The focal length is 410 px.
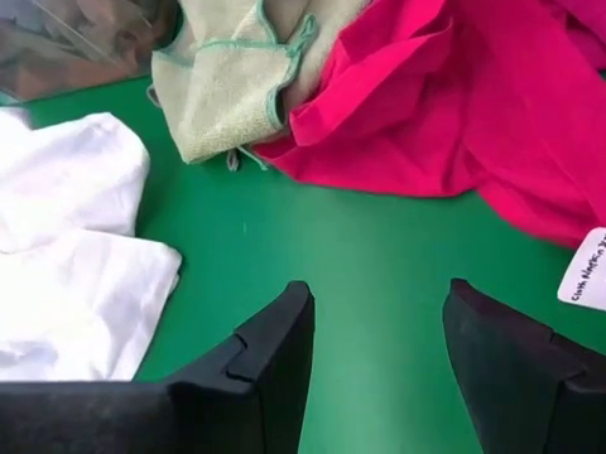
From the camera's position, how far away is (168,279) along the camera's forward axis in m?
0.32

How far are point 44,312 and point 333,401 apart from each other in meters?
0.23

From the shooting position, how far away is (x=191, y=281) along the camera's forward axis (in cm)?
32.3

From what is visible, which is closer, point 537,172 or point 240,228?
point 537,172

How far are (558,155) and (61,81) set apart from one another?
0.46m

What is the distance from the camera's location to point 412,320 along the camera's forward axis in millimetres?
257

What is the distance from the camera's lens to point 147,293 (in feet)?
1.05

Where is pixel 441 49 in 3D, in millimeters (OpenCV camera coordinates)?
(80, -103, 231)

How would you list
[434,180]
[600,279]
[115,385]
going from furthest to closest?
[434,180]
[600,279]
[115,385]

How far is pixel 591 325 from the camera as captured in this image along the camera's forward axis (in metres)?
0.22

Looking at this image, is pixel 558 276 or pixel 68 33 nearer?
pixel 558 276

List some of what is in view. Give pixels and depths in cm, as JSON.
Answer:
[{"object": "green table", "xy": [373, 273], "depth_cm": 27.6}, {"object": "red towel", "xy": [513, 114], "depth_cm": 24.4}]

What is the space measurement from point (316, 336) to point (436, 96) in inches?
7.00

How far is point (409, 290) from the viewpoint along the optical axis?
0.26 metres

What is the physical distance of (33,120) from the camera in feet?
1.50

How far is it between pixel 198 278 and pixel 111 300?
0.07 m

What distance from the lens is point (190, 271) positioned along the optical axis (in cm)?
32.6

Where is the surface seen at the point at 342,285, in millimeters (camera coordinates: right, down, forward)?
(28, 40, 280)
